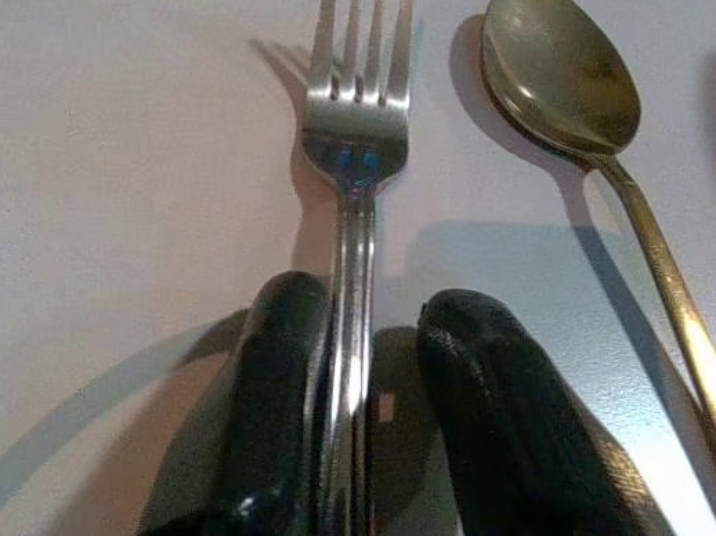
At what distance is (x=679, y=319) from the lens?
0.112 metres

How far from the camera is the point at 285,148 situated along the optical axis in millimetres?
123

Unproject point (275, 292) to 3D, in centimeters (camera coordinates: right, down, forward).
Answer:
(-1.4, 0.4, 9.2)

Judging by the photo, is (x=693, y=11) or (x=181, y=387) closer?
(x=181, y=387)

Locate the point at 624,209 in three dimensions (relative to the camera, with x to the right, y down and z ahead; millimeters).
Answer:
(60, -13, 129)

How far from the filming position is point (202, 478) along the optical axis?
5.9cm

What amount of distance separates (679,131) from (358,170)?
84 millimetres

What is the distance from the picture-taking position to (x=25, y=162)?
113 millimetres

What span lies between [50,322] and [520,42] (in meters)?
0.125

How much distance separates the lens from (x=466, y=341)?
0.080 meters

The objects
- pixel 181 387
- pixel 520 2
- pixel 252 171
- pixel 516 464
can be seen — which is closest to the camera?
pixel 516 464

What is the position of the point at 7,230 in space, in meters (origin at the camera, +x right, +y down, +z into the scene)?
(-0.068, -0.007, 0.105)

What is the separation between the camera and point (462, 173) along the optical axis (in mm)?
127

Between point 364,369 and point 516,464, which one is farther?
point 364,369

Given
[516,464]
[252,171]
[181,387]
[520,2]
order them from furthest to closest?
[520,2]
[252,171]
[181,387]
[516,464]

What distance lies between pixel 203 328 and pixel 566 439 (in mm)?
64

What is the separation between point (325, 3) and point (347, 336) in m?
0.090

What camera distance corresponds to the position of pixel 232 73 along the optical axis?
131 mm

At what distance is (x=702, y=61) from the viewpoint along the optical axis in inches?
6.14

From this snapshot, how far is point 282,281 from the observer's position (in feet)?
0.314

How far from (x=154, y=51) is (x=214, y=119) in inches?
1.10

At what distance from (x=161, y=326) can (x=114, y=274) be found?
15 mm
